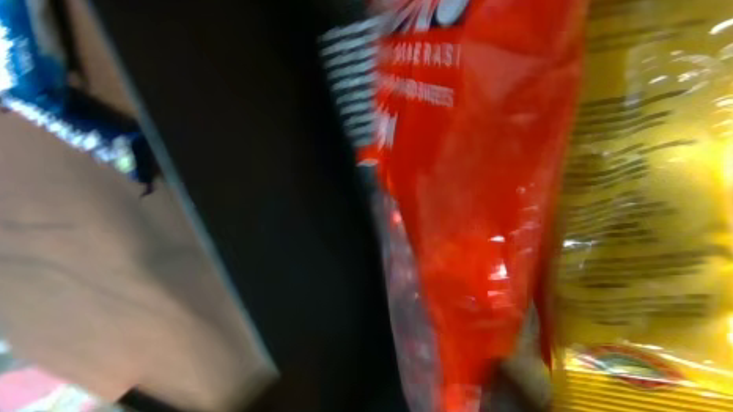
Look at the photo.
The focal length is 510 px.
The Euclidean distance from point (x=254, y=178) to the red packet located at (x=477, y=136) measures 10.0 cm.
The Euclidean distance from point (x=280, y=88) to point (x=126, y=378) measures 46.4 cm.
The Euclidean distance from point (x=205, y=373) to point (x=505, y=19) measures 39.5 cm.
The Euclidean distance from point (x=626, y=345) to point (x=302, y=310) measures 10.8 cm.
